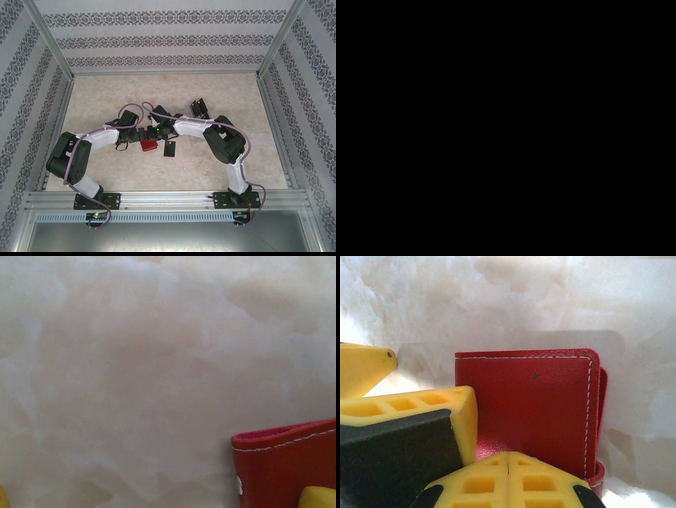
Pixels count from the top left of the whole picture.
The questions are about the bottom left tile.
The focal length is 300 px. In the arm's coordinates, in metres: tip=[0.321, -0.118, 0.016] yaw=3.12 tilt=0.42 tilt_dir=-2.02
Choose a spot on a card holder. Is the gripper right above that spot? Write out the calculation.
Card holder: pixel (319, 471)
Spot straight below the gripper: (148, 492)
Offset right in the picture ≈ 0.053 m
Offset up in the picture ≈ 0.009 m
Picture right, in the arm's axes = (cos(yaw), sin(yaw)) = (cos(3.12), sin(3.12)) = (-1.000, 0.022)
Picture up, in the arm's axes = (-sin(yaw), cos(yaw)) = (-0.022, -1.000)
Move = offset right · picture right + offset up · picture up = 0.053 · (-1.000, 0.022) + 0.009 · (-0.022, -1.000) = (-0.053, -0.008) m
Goal = tip + move = (0.321, -0.118) + (-0.053, -0.008) = (0.268, -0.126) m
Distance to move = √((-0.053)² + (-0.008)²) = 0.054 m
Lined up (within 0.02 m)? 0.054 ≥ 0.02, so no
